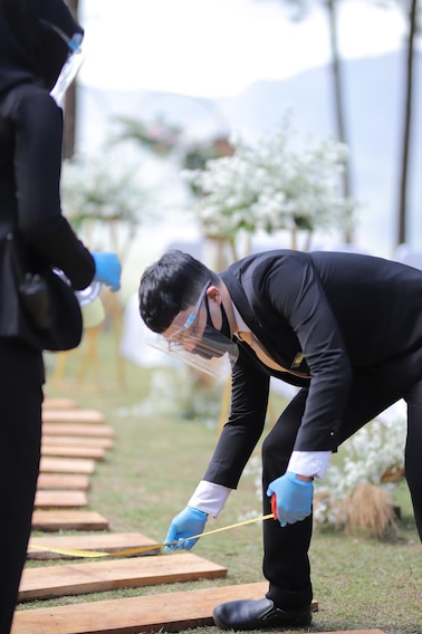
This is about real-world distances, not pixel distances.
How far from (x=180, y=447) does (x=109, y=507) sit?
10.5 feet

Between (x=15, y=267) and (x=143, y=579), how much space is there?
2.59 m

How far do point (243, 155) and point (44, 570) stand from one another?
469cm

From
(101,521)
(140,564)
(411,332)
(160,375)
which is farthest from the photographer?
(160,375)

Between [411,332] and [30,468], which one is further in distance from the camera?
[411,332]

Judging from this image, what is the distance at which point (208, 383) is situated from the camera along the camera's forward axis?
14.5m

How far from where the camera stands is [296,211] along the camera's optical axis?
1042 centimetres

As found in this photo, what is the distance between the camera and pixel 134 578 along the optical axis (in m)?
5.97

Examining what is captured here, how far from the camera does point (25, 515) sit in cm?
379

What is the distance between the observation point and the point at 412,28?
851 inches

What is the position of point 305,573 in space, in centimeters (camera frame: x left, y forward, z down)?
(-28, 523, 76)

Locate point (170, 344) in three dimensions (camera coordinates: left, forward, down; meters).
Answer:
(0.11, 4.73, 0.07)

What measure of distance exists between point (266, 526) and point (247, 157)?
5.39 m

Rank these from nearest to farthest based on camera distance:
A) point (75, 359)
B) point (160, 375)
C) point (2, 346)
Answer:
point (2, 346) < point (160, 375) < point (75, 359)

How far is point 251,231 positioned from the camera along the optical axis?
1054cm

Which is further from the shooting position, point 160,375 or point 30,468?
point 160,375

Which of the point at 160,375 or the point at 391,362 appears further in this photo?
the point at 160,375

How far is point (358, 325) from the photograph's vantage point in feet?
15.3

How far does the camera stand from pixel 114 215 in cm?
1636

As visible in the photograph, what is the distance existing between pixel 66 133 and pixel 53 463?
32.1 feet

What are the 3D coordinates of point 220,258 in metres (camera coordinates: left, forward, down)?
(-0.08, 14.98, -0.50)

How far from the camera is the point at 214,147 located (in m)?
22.4

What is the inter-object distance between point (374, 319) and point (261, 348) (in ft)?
1.02
